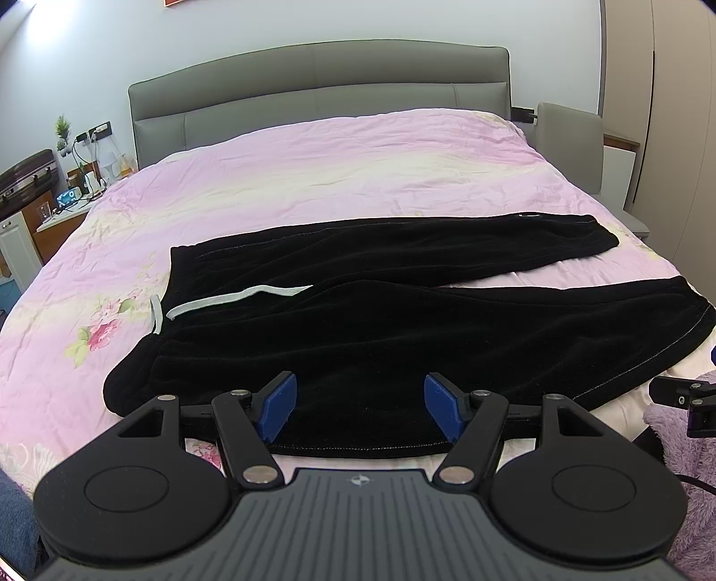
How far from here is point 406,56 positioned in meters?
1.357

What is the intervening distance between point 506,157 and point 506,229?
26.06 inches

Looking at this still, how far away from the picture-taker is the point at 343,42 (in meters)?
1.296

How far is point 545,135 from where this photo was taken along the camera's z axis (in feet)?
4.237

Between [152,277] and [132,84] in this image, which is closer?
[152,277]

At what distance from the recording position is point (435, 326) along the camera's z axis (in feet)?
1.549

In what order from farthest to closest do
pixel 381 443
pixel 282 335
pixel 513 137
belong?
1. pixel 513 137
2. pixel 282 335
3. pixel 381 443

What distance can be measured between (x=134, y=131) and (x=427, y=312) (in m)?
1.806

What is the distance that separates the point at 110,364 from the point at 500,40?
7.645ft

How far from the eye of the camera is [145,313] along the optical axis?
0.490 metres

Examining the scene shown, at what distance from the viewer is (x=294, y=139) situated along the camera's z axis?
1.071m

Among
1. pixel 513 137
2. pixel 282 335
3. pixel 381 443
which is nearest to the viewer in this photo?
pixel 381 443

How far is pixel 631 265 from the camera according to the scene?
0.572 meters

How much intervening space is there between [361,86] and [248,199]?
3.293 ft

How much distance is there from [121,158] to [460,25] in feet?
6.997

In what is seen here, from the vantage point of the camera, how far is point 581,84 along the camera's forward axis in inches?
62.10

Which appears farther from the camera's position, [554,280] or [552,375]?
[554,280]

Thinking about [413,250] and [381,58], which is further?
[381,58]

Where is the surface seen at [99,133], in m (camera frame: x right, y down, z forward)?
(-1.565, -1.029, 1.356)

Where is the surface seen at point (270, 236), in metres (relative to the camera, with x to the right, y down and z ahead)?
(-0.175, -0.135, 0.646)

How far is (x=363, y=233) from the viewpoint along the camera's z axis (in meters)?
0.616

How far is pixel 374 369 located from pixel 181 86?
171.9cm

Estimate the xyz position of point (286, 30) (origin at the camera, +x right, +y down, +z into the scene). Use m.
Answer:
(-0.374, -1.434, 1.279)
